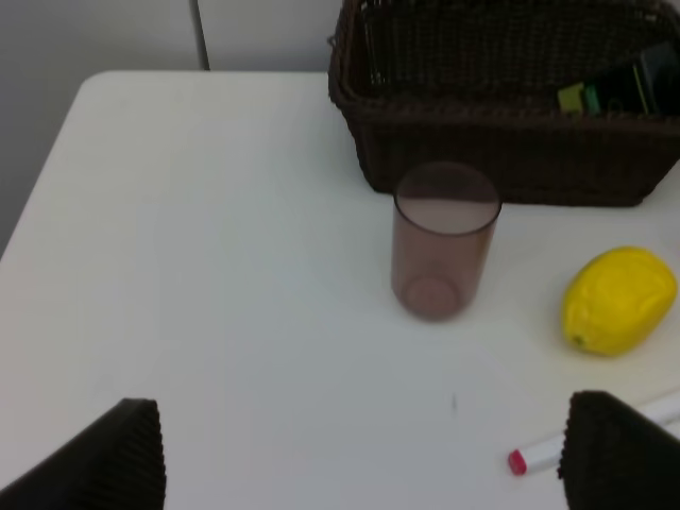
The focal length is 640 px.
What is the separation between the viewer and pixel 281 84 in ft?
2.155

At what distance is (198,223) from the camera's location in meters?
0.531

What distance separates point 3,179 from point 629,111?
72.3 cm

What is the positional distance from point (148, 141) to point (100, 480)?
0.542 meters

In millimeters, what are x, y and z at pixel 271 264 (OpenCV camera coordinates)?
(-58, 4, 504)

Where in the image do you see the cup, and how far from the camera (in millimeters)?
[444,242], 393 millimeters

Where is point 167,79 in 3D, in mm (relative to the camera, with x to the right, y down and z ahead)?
(-182, -183, 661)

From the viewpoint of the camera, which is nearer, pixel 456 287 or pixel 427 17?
pixel 456 287

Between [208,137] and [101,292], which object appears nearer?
[101,292]

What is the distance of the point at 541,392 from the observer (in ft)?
1.419

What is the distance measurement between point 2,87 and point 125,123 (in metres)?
0.212

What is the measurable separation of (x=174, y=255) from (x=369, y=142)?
17.6cm

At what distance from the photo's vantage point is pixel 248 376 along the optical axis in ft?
1.440

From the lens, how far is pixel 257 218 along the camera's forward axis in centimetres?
53.6

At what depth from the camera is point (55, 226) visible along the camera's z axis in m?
0.527

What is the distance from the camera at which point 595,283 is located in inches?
16.77

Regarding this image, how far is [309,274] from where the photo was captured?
497 mm

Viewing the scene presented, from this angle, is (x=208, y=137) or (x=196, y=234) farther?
(x=208, y=137)
